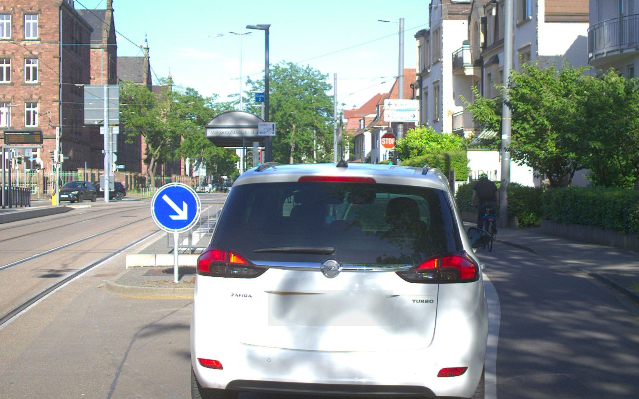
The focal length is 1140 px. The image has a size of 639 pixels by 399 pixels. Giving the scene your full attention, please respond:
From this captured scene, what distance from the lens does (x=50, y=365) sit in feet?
30.9

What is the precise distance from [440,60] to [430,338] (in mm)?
65814

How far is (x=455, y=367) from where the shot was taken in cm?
635

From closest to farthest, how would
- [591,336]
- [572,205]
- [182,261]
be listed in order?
[591,336], [182,261], [572,205]

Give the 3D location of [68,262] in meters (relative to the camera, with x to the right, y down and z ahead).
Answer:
(-4.57, 1.22, 20.95)

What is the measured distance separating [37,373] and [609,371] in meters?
4.71

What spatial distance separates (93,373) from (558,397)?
3.60 m

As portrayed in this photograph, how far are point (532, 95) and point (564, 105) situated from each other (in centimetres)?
376

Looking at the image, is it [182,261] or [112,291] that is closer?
[112,291]

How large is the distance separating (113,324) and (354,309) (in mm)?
6007

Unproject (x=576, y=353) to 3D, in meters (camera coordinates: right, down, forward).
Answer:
(2.43, 1.48, 10.70)

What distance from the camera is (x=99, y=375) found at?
883cm

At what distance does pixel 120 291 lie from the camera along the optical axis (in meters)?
14.8

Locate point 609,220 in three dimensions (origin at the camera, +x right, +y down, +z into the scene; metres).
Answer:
(6.63, 0.56, 25.86)

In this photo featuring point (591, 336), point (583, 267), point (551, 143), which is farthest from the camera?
point (551, 143)

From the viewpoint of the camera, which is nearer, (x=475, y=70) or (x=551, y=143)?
(x=551, y=143)

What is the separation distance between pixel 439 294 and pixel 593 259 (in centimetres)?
1676

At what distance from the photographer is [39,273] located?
18491 millimetres

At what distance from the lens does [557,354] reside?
10493 millimetres

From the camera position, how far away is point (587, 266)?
20.7 metres

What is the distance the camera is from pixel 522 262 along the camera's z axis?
2194cm

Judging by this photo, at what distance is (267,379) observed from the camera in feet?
20.8

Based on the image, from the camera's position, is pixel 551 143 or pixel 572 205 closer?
pixel 572 205
